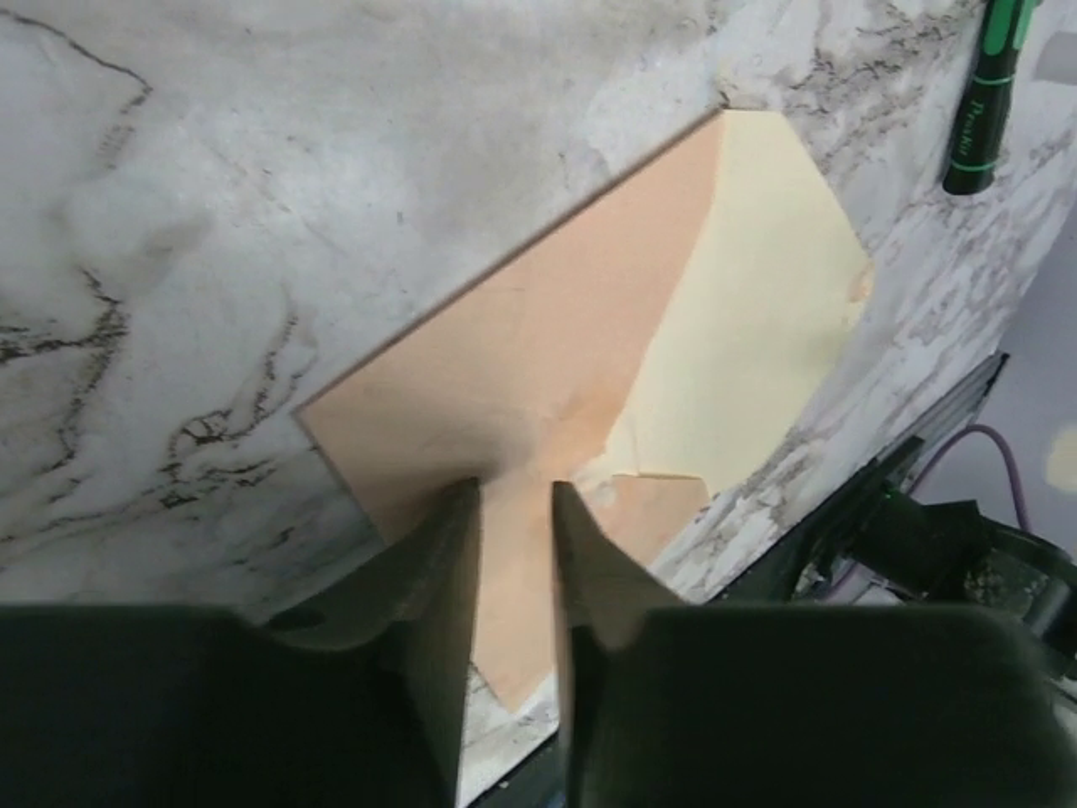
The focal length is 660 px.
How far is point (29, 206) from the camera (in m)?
0.072
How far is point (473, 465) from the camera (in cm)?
14.8
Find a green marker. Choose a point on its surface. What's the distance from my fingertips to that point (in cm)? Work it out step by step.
Where the fingertips would meet: at (514, 495), depth ≈ 14.9 cm
Green marker: at (985, 101), depth ≈ 24.5 cm
Ahead = object depth - fingertip depth = 24.5 - 14.9 = 9.6 cm
Right of the fingertips ≈ 17.2 cm
Down from the fingertips ≈ -13.5 cm
Total distance = sqrt(ahead^2 + right^2 + down^2) = sqrt(9.6^2 + 17.2^2 + (-13.5)^2) = 23.9 cm
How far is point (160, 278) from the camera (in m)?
0.085
